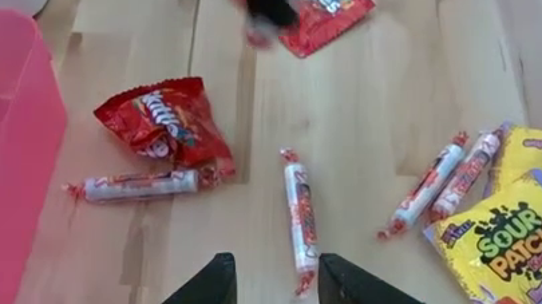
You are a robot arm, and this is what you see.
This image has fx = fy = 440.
Question: Suppose two grippers wait at opposite side edges of the image. Which one, left or right, has the longer reach to the red packet at [166, 119]?
Answer: right

Question: Which half of the photo should I crop off to remove the red packet at [166, 119], left or right?
Answer: left

